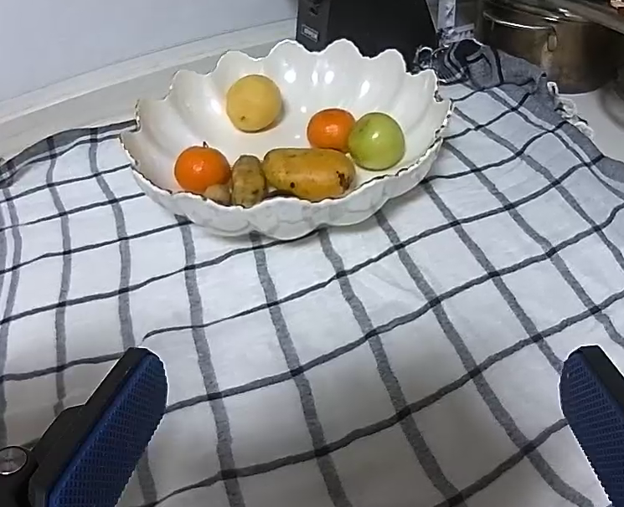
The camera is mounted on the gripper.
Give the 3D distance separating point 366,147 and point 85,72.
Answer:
14.8 in
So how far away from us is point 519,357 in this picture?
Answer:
12.1 in
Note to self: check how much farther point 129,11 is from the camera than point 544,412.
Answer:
10.3 in
